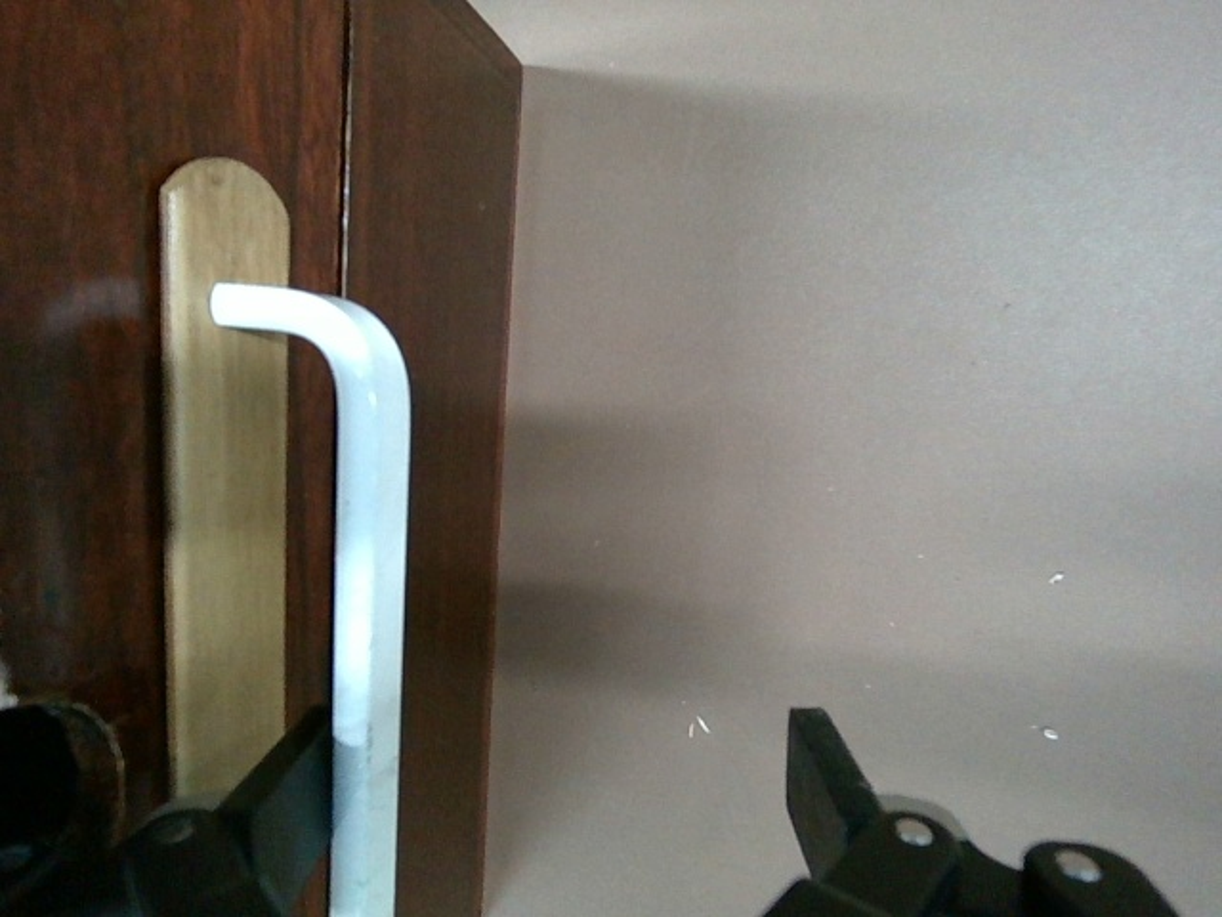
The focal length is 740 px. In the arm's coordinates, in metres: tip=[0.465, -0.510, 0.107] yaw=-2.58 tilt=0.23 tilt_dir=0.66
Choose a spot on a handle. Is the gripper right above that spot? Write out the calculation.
Handle: at (373, 574)
Spot straight below the gripper: (659, 598)
Gap right in the picture ~ -0.025 m
Gap up in the picture ~ 0.047 m
Picture right, in the arm's axes = (cos(yaw), sin(yaw)) = (cos(-2.58), sin(-2.58)) = (-0.846, -0.533)
Picture up, in the arm's axes = (-sin(yaw), cos(yaw)) = (0.533, -0.846)
Move = gap right * picture right + gap up * picture up = -0.025 * (-0.846, -0.533) + 0.047 * (0.533, -0.846) = (0.046, -0.026) m
Target = tip + move = (0.465, -0.510) + (0.046, -0.026) = (0.511, -0.536) m
Distance to move = sqrt(0.046**2 + (-0.026)**2) = 0.053 m
Lined up (within 0.02 m)? 0.053 >= 0.02, so no
